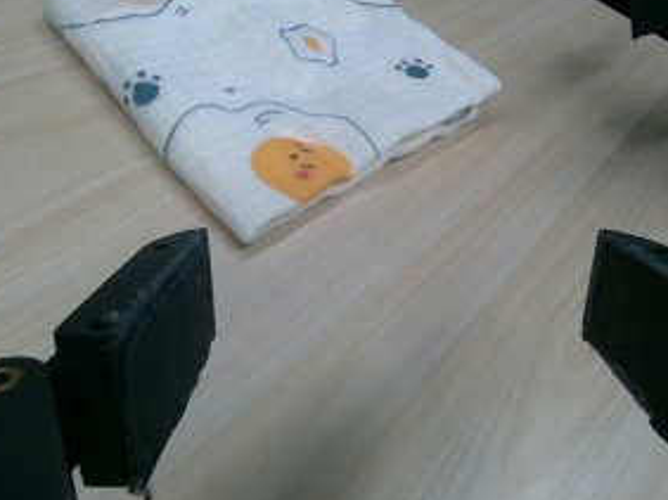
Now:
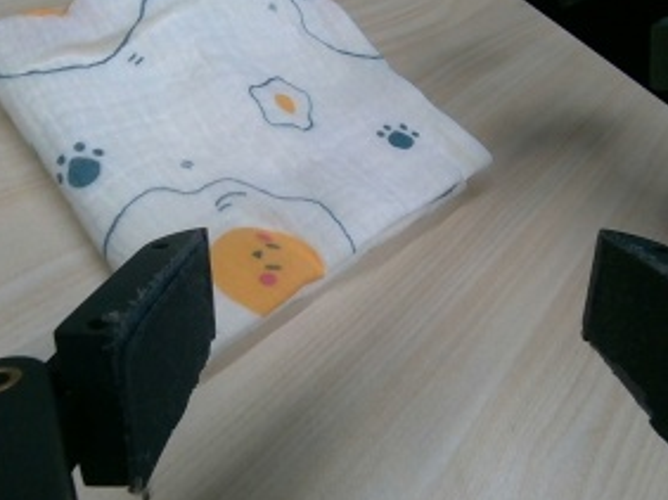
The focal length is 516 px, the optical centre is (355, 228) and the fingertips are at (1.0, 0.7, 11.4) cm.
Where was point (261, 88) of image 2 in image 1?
[291, 31]
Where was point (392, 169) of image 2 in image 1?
[409, 94]
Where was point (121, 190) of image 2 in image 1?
[177, 105]
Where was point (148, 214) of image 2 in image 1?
[200, 123]
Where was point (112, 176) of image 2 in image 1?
[169, 94]
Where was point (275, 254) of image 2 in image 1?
[309, 157]
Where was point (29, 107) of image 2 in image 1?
[98, 47]
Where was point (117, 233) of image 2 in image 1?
[175, 137]
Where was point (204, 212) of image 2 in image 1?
[247, 124]
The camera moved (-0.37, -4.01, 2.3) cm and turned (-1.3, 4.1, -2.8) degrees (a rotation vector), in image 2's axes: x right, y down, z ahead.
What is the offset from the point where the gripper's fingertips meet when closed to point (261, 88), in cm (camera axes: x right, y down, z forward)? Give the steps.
Match in image 1: (291, 31)
Lens distortion: small
Without the rotation = (291, 31) rotated by (1.3, -4.1, 2.8) degrees = (263, 11)
Disparity in y = 11 − 88 = -77 px
Pixels from centre = 11 − 228 = -217 px
Depth = (focal length × move down − pixels from centre × move ahead) / disparity = (516 × (-4.01) − (-217) × 2.3) / (-77) = (-2069.16 − (-499.1)) / (-77) = -1570.06 / (-77) = 20.4 cm
Right of the camera = (x − centre x) × depth / focal length = (261 − 355) × 20.4 / 516 = -3.7 cm
Down from the camera = (y − centre y) × depth / focal length = (88 − 228) × 20.4 / 516 = -5.5 cm
From the fingertips = (right, down, depth) − fingertips = (-3.7, -5.5, 20.4) − (1.0, 0.7, 11.4) = (-4.7, -6.2, 9.0) cm
Between the fingers? no
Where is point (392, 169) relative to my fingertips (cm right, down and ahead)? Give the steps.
Match in image 1: (409, 94)
Lens distortion: small
Without the rotation = (409, 94) rotated by (1.3, -4.1, 2.8) degrees = (379, 84)
Disparity in y = 84 − 169 = -85 px
Pixels from centre = 84 − 228 = -144 px
Depth = (focal length × move down − pixels from centre × move ahead) / disparity = (516 × (-4.01) − (-144) × 2.3) / (-85) = (-2069.16 − (-331.2)) / (-85) = -1737.96 / (-85) = 20.4 cm
Right of the camera = (x − centre x) × depth / focal length = (392 − 355) × 20.4 / 516 = 1.5 cm
Down from the camera = (y − centre y) × depth / focal length = (169 − 228) × 20.4 / 516 = -2.3 cm
From the fingertips = (right, down, depth) − fingertips = (1.5, -2.3, 20.4) − (1.0, 0.7, 11.4) = (0.5, -3.0, 9.0) cm
Between the fingers? no
